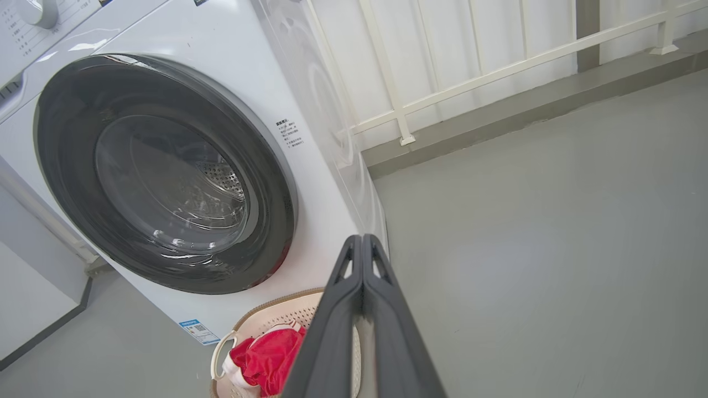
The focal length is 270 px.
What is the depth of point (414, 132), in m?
1.486
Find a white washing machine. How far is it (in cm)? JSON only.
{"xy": [175, 137], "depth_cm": 51.3}
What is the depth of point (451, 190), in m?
1.039
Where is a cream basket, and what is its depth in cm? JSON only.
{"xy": [293, 307], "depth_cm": 68.4}
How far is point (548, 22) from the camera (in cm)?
118.5
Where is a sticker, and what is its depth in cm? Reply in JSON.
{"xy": [289, 130], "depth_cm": 46.1}
